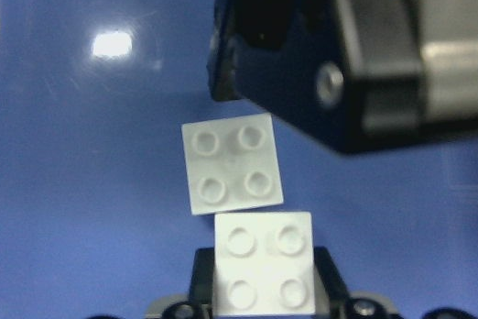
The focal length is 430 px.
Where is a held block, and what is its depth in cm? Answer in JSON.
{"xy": [263, 276], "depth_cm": 13.7}
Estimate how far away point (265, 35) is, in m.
0.086
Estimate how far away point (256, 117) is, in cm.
15.0
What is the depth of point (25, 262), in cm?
16.3
